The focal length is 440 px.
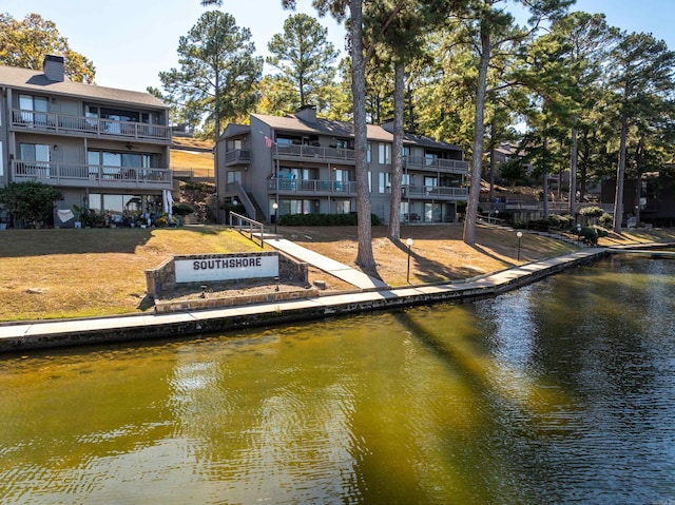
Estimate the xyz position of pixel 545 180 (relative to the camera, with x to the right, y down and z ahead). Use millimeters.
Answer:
(20344, -7005, 43250)

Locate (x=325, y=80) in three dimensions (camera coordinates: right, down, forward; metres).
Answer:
(-1.27, -17.97, 46.28)

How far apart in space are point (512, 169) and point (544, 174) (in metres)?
11.7

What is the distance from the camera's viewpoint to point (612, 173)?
54781 millimetres

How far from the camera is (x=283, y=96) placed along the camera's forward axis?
46.0 metres

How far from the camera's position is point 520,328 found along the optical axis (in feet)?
48.4

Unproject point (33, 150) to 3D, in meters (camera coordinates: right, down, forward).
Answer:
(-16.53, -5.56, 24.06)

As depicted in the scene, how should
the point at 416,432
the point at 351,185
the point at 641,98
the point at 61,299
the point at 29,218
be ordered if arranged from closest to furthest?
the point at 416,432
the point at 61,299
the point at 29,218
the point at 351,185
the point at 641,98

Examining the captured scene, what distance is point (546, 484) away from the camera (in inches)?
245

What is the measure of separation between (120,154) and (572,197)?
42325 millimetres

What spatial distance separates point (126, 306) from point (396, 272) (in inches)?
500

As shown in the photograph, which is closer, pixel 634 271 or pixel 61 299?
pixel 61 299

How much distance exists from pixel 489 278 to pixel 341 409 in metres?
16.4

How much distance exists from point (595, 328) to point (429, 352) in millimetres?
6680

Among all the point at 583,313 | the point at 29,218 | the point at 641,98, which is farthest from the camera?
the point at 641,98

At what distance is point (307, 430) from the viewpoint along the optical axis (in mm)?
7668

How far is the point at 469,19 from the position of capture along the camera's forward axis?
2788cm

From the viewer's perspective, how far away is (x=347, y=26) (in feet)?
81.6

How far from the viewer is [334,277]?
1978 cm

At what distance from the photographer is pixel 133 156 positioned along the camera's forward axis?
90.0 ft

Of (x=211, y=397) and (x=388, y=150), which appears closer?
(x=211, y=397)

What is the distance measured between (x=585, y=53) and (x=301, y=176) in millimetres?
33567

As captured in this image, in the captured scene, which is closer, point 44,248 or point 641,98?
point 44,248
